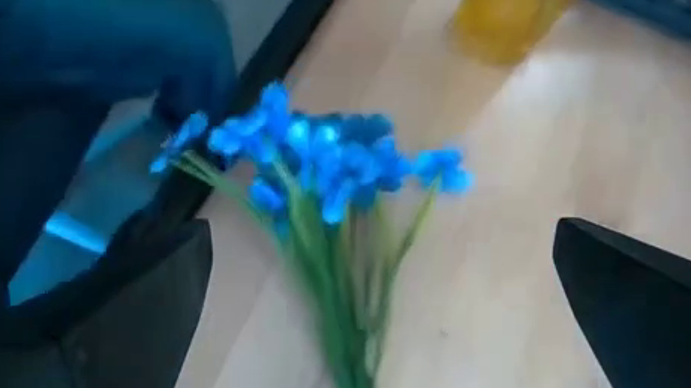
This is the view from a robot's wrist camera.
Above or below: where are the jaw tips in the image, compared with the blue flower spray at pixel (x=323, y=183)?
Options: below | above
below
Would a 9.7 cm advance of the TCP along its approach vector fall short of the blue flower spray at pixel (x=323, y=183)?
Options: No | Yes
Yes
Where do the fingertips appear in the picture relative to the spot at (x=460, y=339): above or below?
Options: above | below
above
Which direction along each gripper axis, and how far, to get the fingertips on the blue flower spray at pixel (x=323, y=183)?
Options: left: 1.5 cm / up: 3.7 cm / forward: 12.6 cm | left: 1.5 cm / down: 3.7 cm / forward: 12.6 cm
left: 1.5 cm / down: 3.7 cm / forward: 12.6 cm
